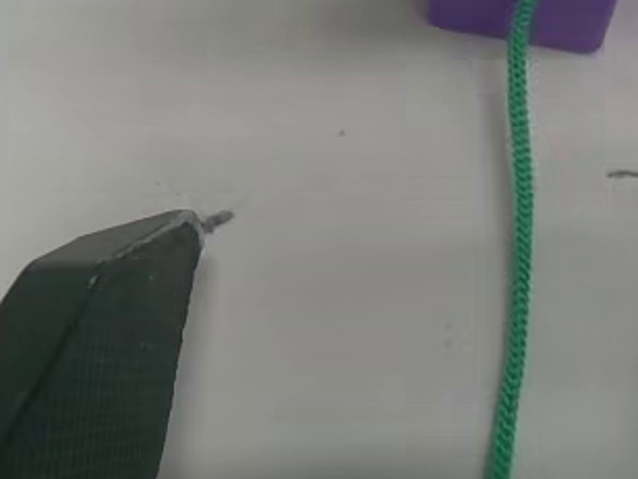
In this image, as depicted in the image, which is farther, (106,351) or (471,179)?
(471,179)

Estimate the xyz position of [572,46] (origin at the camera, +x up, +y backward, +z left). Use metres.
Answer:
(0.031, -0.125, -0.040)

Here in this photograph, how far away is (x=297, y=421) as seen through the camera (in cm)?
10.6

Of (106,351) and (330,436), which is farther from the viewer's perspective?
(330,436)

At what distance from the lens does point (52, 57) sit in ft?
0.451

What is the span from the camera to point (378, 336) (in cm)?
11.0

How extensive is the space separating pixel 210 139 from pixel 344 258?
0.095 ft

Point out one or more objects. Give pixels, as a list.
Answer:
- green lace (514, 287)

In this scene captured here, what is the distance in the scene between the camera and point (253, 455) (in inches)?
4.14

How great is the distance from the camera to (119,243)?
0.281ft

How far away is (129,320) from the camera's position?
0.272 ft

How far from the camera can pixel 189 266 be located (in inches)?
3.96

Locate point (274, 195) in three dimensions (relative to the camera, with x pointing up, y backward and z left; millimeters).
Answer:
(6, -121, 6)

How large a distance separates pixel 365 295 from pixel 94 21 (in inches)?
2.69

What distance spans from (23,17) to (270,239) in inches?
2.47

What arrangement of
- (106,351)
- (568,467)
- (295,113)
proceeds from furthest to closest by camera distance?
(295,113) > (568,467) > (106,351)

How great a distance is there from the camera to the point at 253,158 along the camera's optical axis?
0.124m
